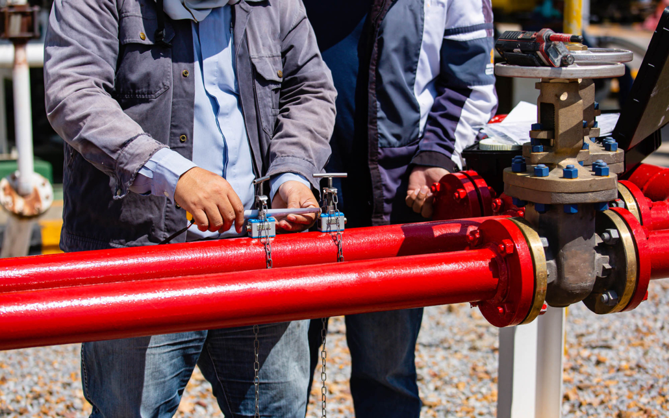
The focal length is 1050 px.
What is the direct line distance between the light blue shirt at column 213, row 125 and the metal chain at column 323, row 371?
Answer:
0.50 meters
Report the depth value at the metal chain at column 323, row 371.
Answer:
1.92 meters
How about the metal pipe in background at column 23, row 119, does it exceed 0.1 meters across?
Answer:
Nope
